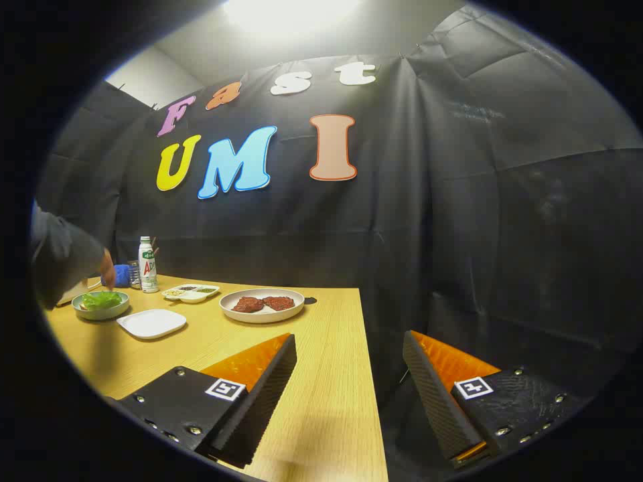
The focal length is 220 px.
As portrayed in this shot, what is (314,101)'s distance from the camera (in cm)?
59.4

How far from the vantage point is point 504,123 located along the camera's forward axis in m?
0.325

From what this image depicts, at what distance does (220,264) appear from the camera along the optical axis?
0.701m

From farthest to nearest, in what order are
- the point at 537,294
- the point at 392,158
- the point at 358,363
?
the point at 392,158 > the point at 537,294 > the point at 358,363

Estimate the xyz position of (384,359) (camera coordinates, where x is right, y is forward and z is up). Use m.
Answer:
(0.183, 0.573, -0.426)

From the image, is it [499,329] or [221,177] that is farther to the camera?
[221,177]

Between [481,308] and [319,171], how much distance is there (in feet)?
2.055

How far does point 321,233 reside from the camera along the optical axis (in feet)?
2.067

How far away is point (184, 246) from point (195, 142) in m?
0.516

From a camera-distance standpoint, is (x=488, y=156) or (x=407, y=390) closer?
(x=488, y=156)

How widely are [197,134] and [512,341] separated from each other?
1.410 meters

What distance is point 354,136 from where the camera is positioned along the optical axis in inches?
22.69

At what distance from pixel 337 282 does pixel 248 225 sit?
34.7 centimetres

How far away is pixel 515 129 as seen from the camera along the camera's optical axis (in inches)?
12.10

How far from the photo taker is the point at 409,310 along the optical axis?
55.9cm

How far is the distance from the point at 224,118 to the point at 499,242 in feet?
3.609

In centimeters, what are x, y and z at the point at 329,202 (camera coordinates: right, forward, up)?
(2.0, 62.6, 12.8)

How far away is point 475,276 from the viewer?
0.450m

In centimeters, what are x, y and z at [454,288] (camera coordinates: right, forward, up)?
(35.4, 50.0, -14.6)

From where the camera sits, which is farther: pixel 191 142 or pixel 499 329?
pixel 191 142

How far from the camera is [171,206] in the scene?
30.05 inches

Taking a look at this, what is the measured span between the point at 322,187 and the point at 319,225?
0.127 m

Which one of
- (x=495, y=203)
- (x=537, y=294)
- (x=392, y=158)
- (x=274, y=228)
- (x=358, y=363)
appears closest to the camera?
(x=358, y=363)
